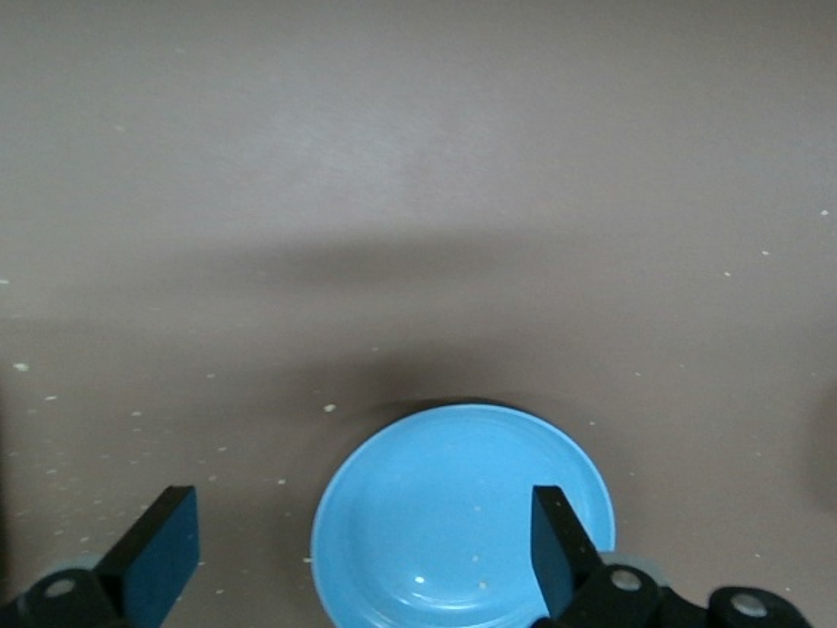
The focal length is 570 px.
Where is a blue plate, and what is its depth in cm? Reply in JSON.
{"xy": [421, 525], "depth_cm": 38.2}
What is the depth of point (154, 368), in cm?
36.1
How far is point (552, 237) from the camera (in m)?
0.36
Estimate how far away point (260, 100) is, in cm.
34.0
